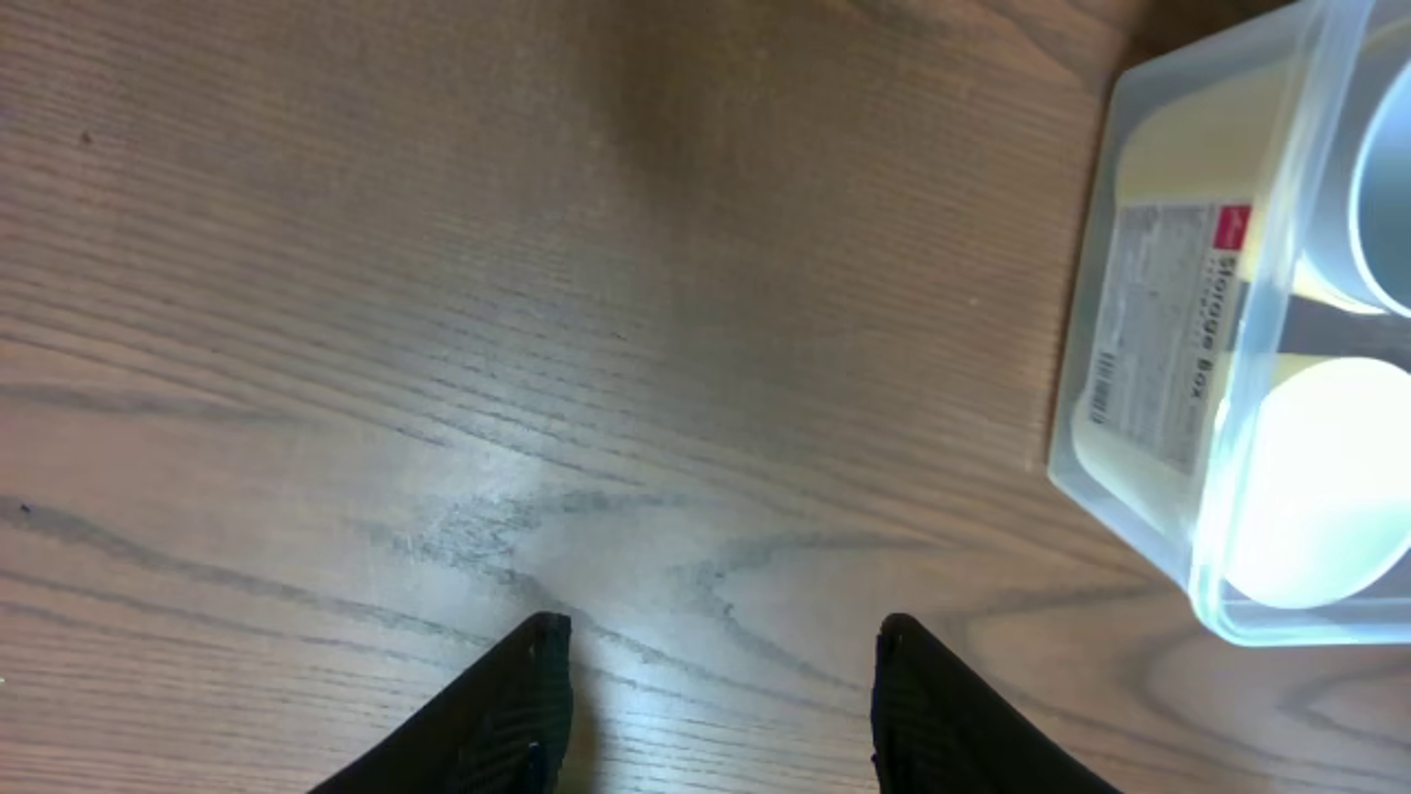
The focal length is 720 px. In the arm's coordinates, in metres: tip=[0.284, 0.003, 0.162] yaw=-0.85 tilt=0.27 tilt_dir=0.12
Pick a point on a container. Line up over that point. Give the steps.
Container: pixel (1231, 451)
Spot straight below the gripper: (633, 387)
Offset right in the image ~ 0.158 m
Offset up in the image ~ 0.000 m
Image right, in the arm's axes = (cos(yaw), sin(yaw)) = (cos(-0.85), sin(-0.85)) = (0.660, -0.751)
Image up, in the arm's axes = (-sin(yaw), cos(yaw)) = (0.751, 0.660)
Move = offset right * image right + offset up * image up = 0.158 * (0.660, -0.751) + 0.000 * (0.751, 0.660) = (0.104, -0.119) m
New position = tip + move = (0.284, 0.003) + (0.104, -0.119) = (0.388, -0.116) m
Length of the move = sqrt(0.104**2 + (-0.119)**2) = 0.158 m
Already lined up (within 0.02 m)? 0.158 >= 0.02, so no
